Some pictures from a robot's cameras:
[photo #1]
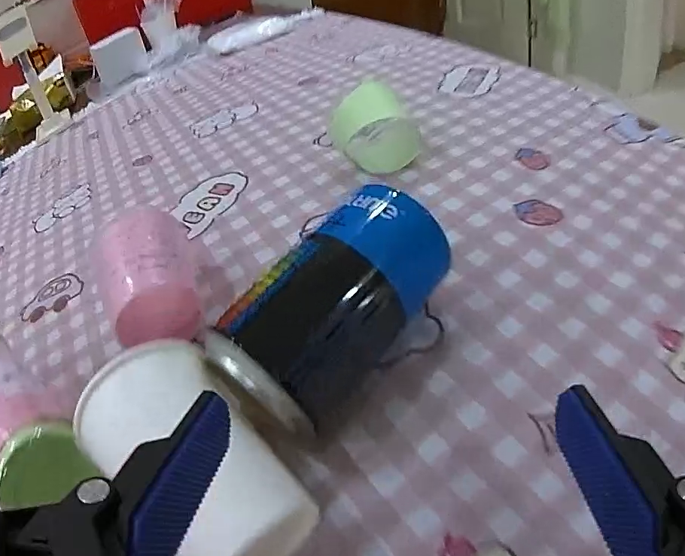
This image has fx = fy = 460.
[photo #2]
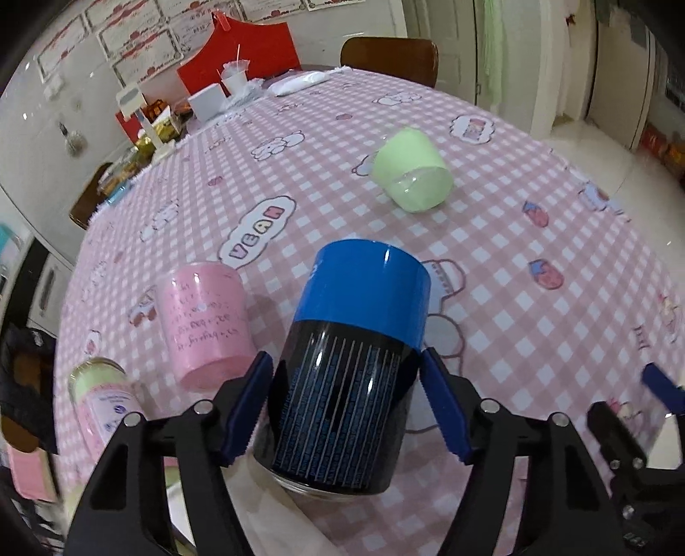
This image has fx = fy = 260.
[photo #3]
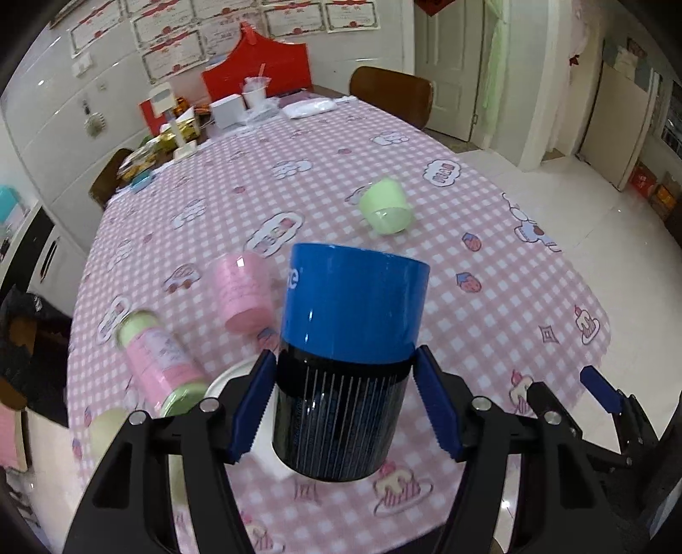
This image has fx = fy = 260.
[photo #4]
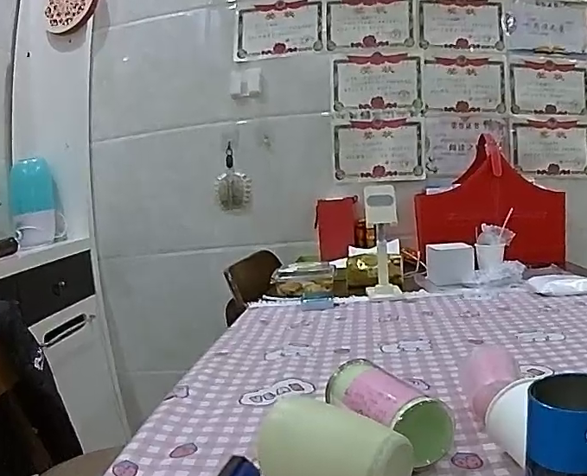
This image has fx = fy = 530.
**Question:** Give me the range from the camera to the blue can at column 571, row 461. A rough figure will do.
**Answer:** 258 mm

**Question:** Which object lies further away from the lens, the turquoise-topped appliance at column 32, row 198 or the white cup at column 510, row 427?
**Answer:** the turquoise-topped appliance

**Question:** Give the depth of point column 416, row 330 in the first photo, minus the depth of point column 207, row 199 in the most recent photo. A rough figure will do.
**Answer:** -1451 mm

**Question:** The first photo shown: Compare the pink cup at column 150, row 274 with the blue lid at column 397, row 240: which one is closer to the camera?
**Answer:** the blue lid

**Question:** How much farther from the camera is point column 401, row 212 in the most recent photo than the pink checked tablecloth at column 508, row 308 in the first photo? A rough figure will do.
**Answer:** 1366 mm

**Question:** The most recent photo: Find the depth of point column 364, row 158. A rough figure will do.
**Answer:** 1601 mm

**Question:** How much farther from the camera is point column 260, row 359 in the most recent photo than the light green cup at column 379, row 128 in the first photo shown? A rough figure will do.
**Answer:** 455 mm

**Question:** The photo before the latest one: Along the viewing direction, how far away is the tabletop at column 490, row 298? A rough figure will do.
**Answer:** 264 mm

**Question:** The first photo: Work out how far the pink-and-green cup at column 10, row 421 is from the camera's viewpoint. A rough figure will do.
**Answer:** 162 mm

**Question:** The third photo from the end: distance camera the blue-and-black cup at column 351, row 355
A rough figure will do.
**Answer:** 95 mm

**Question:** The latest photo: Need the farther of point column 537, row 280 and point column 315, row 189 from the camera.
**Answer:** point column 315, row 189

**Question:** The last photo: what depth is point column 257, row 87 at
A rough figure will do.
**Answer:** 1632 mm

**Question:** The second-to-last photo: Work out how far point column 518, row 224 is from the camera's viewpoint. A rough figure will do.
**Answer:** 323 mm

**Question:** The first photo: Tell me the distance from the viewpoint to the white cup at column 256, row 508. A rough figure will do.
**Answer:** 139 mm

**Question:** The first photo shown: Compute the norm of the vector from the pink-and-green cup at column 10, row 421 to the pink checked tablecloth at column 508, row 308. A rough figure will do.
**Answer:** 253 mm

